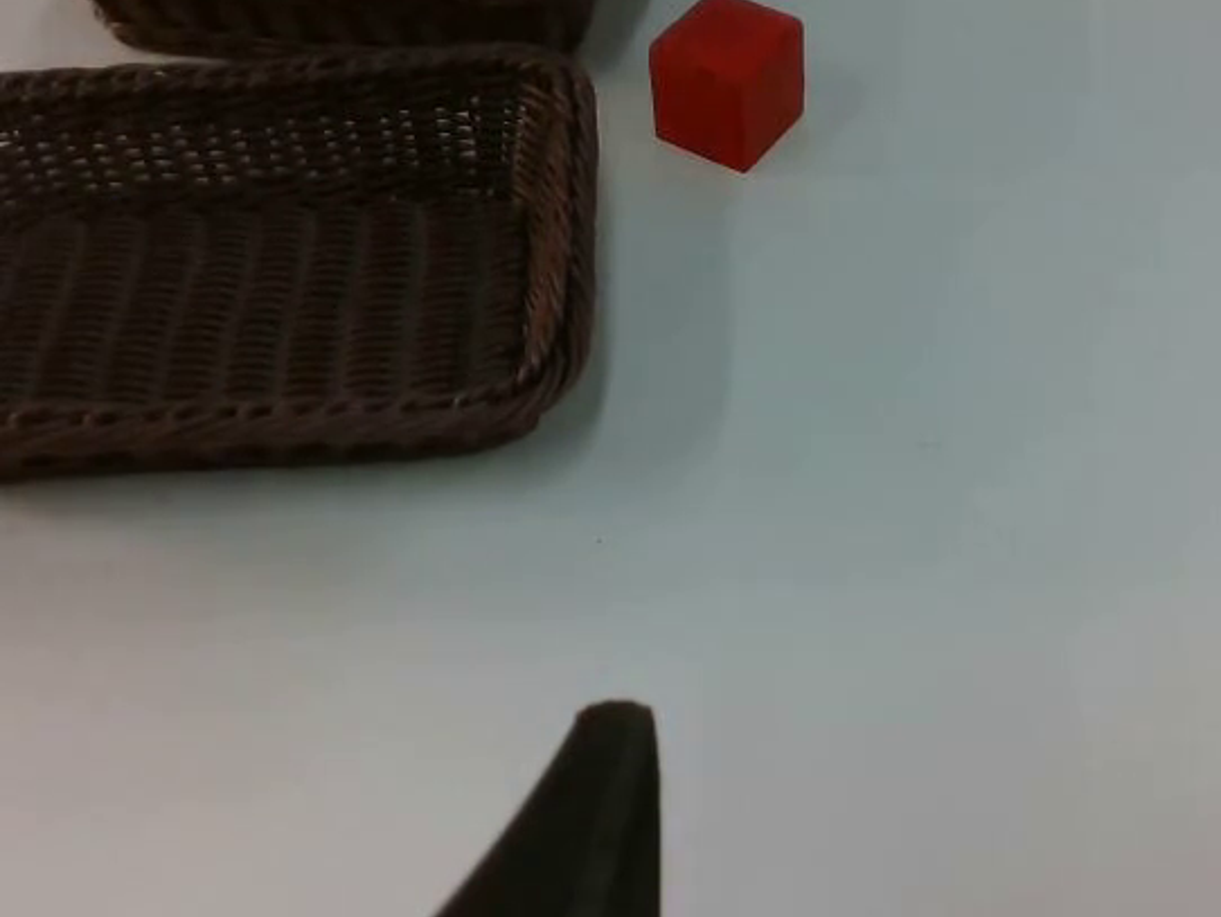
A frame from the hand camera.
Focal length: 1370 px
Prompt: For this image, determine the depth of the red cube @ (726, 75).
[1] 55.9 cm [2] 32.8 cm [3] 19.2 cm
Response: [1]

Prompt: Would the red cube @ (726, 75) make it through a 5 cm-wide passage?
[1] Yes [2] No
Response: [2]

